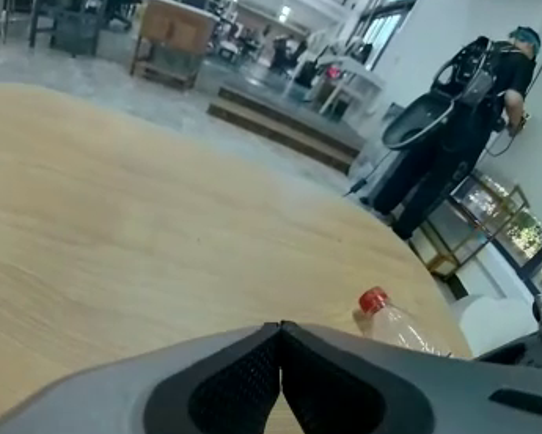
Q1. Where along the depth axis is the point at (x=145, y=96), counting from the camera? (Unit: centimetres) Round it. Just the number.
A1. 164

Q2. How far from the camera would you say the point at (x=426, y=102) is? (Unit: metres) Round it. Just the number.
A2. 1.14

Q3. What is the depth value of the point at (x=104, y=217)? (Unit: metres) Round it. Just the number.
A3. 0.20

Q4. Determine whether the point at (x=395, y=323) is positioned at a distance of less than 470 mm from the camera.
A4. yes

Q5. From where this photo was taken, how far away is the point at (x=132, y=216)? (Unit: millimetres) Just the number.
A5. 223

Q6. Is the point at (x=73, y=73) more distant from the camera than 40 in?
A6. yes

